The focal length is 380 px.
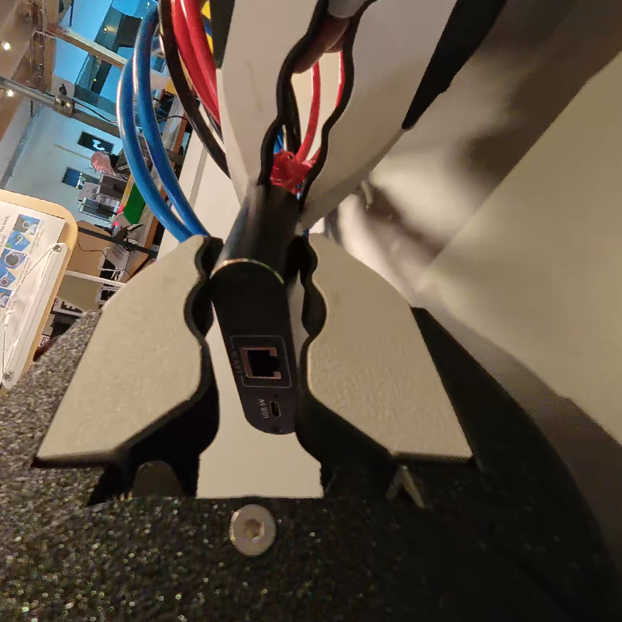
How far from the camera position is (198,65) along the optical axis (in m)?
0.14

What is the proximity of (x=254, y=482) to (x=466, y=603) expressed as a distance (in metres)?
0.20

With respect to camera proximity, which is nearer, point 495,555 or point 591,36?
point 495,555

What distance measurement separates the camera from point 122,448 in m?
0.06

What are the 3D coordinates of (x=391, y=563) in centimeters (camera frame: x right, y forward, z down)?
(0.9, 5.2, 3.0)

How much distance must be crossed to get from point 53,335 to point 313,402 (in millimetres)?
2649

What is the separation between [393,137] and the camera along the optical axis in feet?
0.44

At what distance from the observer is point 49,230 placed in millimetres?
525

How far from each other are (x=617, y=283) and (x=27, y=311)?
629mm

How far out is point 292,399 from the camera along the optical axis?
5.00 inches

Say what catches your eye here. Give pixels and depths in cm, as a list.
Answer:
- pale grey table (570, 218): 12.8 cm
- black switch (257, 332): 11.0 cm

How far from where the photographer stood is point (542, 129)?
0.14 m

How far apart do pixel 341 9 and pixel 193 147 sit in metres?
0.65

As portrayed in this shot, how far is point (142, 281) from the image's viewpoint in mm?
96

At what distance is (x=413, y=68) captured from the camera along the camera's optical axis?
0.403ft

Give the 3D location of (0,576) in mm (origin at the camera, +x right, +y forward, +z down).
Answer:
(-37, 44, 31)
